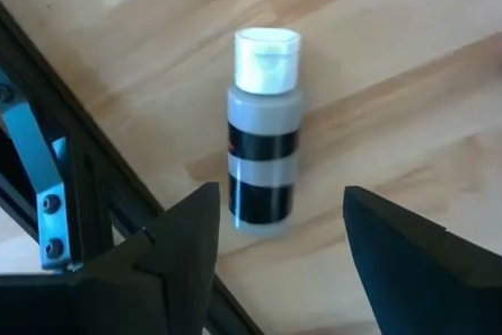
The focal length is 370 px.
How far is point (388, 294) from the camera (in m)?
0.08
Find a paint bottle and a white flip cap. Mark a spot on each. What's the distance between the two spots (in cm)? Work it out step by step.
Paint bottle: at (264, 93), depth ≈ 14.5 cm
White flip cap: at (266, 46), depth ≈ 13.8 cm
Offset in the image plane ≈ 1.7 cm
Depth offset = 14.5 − 13.8 = 0.7 cm
Straight-line distance = √(offset in the image plane² + depth offset²) = √(1.7² + 0.7²) = 1.8 cm
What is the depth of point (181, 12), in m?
0.16
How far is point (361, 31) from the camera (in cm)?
15.9
